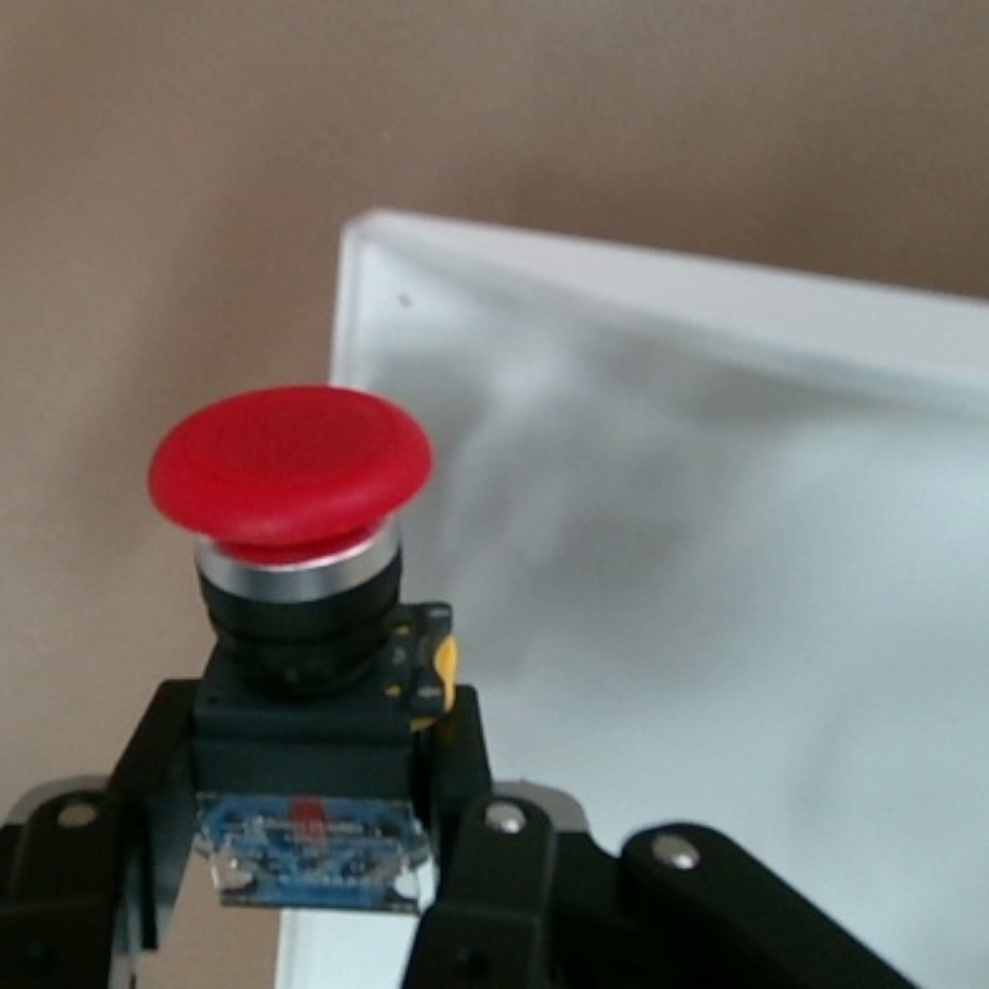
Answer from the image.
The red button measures 3.8 cm across.
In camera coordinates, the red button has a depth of 12.7 cm.
